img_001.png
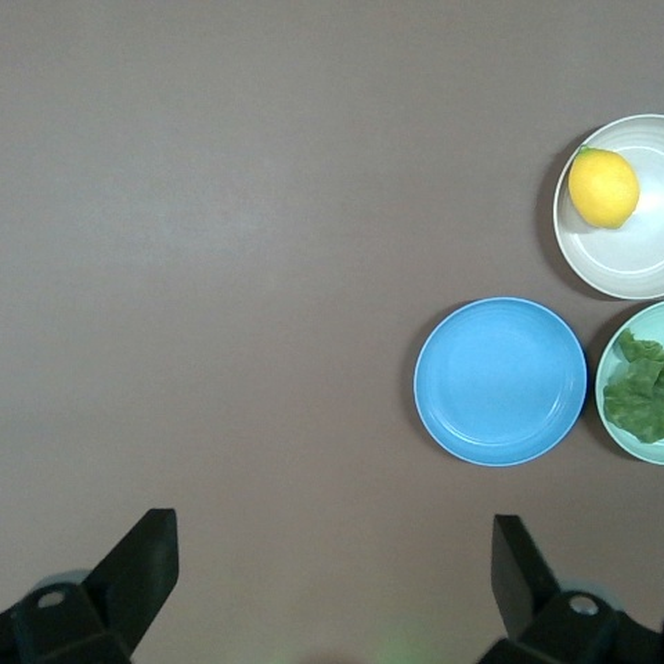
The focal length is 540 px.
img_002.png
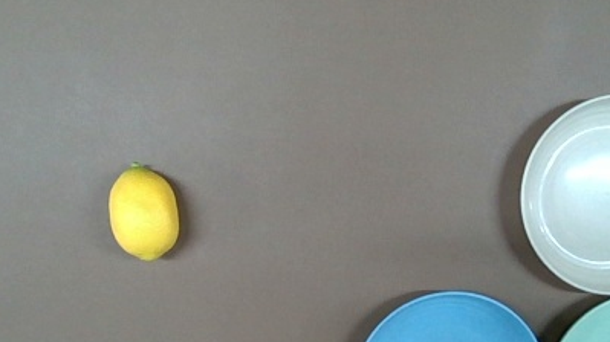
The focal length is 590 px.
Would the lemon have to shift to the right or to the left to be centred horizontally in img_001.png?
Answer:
Left.
